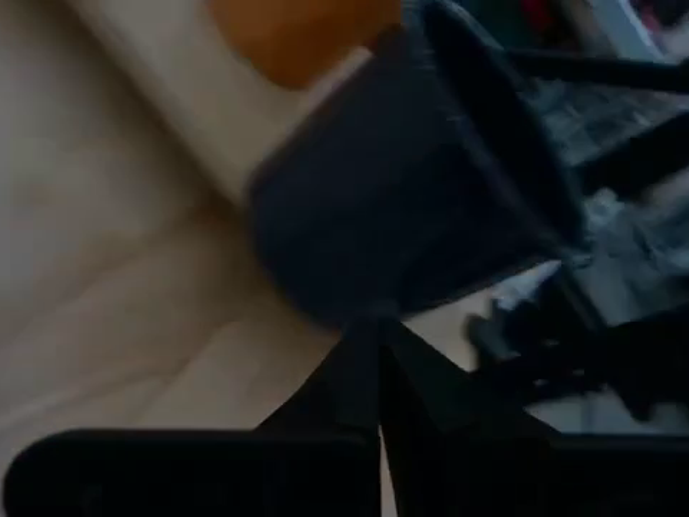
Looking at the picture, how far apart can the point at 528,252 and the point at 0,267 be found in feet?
0.57

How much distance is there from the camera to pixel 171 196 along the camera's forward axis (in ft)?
0.70

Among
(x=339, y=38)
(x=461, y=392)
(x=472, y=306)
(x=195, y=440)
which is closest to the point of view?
(x=195, y=440)

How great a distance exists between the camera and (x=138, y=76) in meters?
0.18

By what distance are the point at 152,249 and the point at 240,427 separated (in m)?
0.08

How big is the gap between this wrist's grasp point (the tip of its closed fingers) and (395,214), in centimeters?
5.6

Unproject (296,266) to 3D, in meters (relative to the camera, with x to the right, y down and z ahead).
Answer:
(-0.019, 0.003, 0.179)

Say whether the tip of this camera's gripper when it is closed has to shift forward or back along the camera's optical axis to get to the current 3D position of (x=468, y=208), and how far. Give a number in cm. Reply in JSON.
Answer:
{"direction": "forward", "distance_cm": 3.4}

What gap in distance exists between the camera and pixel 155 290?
7.39 inches

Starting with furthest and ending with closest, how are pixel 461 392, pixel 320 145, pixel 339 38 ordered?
1. pixel 339 38
2. pixel 320 145
3. pixel 461 392

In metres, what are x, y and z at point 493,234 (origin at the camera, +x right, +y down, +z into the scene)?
(0.046, -0.007, 0.146)

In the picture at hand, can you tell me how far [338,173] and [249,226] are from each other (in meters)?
0.05

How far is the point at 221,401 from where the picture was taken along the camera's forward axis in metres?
0.19

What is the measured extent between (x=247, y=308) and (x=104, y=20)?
0.13 meters

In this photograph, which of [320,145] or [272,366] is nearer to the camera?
[320,145]

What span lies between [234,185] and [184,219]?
39 millimetres

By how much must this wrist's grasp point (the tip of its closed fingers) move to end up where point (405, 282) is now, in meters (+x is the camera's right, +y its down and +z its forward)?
(0.014, -0.012, 0.057)

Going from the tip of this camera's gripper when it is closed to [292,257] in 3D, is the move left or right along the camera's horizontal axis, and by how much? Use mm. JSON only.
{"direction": "left", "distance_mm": 28}

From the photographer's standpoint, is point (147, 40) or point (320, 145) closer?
point (320, 145)

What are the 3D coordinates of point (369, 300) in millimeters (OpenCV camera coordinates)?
(9, 16, 177)

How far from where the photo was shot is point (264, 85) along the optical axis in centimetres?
23.0

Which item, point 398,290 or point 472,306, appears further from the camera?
point 472,306

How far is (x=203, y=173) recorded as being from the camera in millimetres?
233

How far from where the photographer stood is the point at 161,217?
0.20 m

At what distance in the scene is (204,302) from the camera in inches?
7.95

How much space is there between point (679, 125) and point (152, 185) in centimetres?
39.3

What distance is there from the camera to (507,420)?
6.1cm
